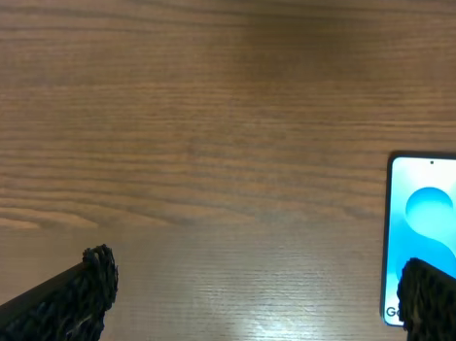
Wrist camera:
With the gripper as reference, the phone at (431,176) sits to the right.
The approach-axis offset between the TCP and the phone is 0.19 m.
